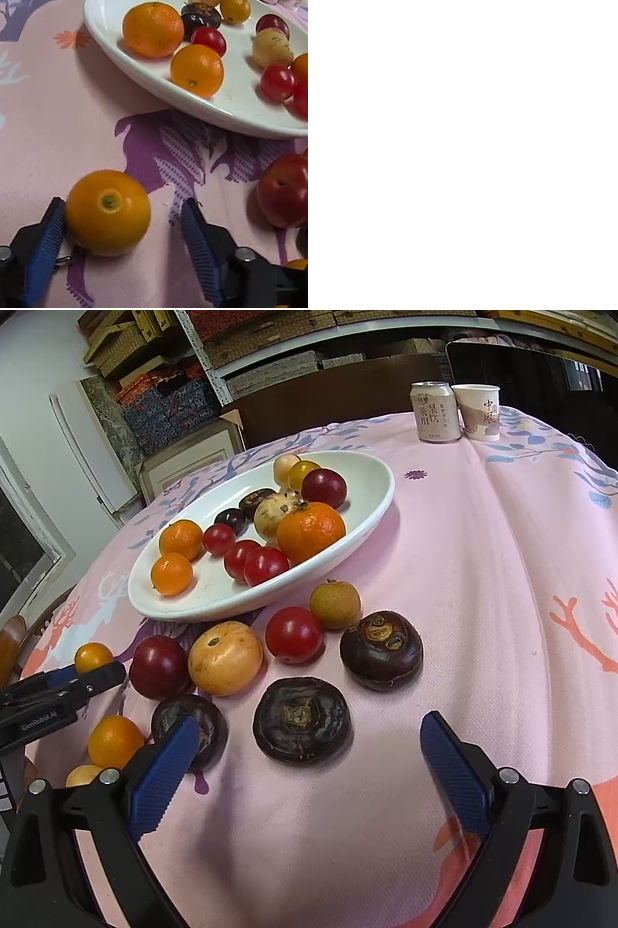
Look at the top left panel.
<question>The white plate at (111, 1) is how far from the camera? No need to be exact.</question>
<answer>Close to 22 cm.</answer>
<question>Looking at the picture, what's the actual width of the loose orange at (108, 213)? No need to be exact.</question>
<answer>4 cm wide.</answer>
